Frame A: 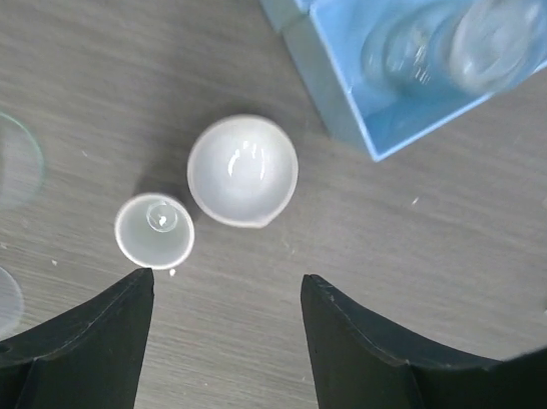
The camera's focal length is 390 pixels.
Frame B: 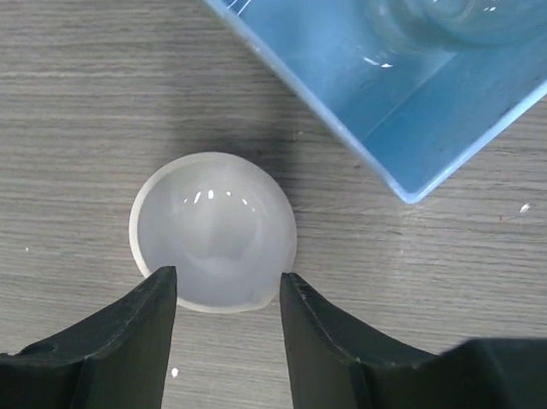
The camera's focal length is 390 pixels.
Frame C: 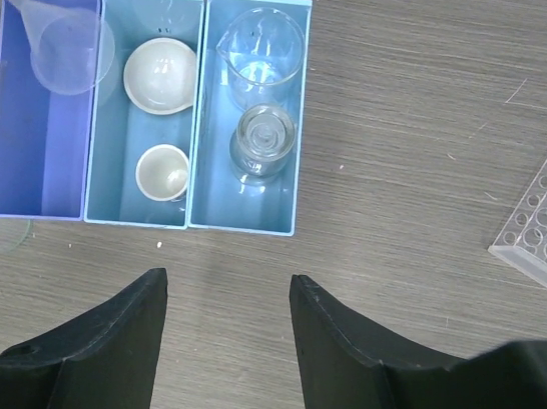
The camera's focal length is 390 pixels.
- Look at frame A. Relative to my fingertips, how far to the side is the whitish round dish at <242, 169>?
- Best guess: 0.8 cm right.
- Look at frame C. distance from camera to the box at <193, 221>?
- 28.1 cm from the camera.
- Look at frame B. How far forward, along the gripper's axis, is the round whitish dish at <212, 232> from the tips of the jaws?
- About 2.4 cm.
